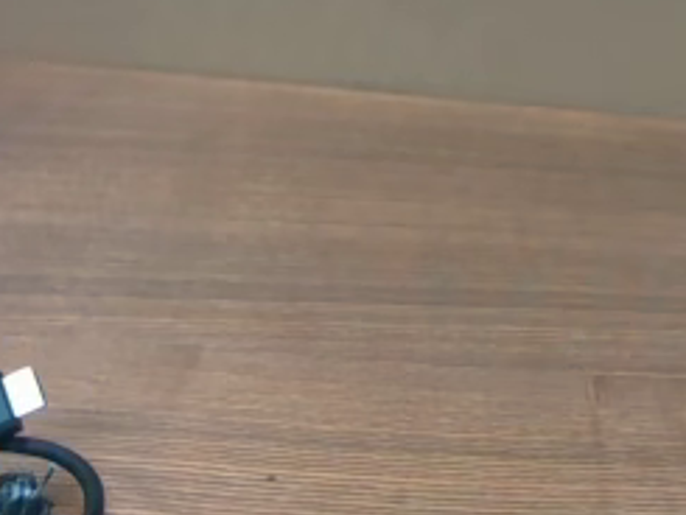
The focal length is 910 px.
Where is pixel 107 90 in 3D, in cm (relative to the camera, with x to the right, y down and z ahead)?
(-14.6, -10.6, 60.4)

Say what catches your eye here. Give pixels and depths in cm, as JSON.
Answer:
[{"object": "plug", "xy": [18, 390], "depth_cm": 31.3}]

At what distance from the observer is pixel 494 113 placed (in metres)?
0.598

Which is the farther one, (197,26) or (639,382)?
(197,26)

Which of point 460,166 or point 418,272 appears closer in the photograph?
point 418,272

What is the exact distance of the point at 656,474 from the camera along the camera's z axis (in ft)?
1.084

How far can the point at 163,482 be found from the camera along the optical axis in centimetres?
33.0

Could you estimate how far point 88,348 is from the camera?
0.392m

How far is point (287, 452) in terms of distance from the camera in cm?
34.2

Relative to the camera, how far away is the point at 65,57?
2.110 feet

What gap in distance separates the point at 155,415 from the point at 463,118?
1.031ft

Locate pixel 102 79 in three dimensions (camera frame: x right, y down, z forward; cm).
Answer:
(-15.3, -11.7, 62.0)

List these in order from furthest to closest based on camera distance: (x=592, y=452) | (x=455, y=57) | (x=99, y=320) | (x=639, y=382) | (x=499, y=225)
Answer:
(x=455, y=57)
(x=499, y=225)
(x=99, y=320)
(x=639, y=382)
(x=592, y=452)

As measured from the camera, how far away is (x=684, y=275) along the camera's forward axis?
0.441m

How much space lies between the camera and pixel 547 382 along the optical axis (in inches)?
14.75

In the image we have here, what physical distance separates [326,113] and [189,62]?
0.111m

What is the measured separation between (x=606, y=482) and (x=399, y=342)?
0.359 feet

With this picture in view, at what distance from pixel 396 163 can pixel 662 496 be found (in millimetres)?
271
